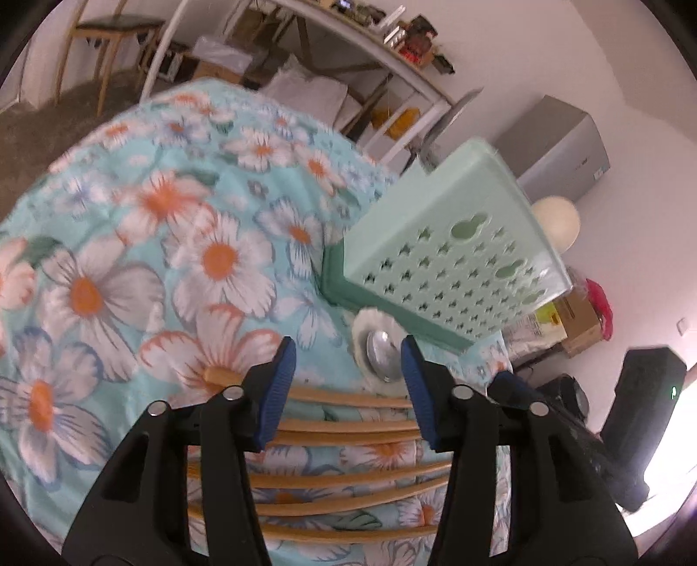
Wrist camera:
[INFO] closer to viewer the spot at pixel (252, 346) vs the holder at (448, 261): The spot at pixel (252, 346)
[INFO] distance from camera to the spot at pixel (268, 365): 3 in
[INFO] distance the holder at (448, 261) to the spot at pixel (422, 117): 35 in
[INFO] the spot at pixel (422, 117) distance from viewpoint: 32 in
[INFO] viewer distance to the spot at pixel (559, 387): 41 in
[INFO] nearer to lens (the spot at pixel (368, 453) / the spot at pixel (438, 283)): The spot at pixel (368, 453)
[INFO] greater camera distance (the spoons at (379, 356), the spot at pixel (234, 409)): The spoons at (379, 356)
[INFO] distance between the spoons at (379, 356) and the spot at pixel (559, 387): 59 in
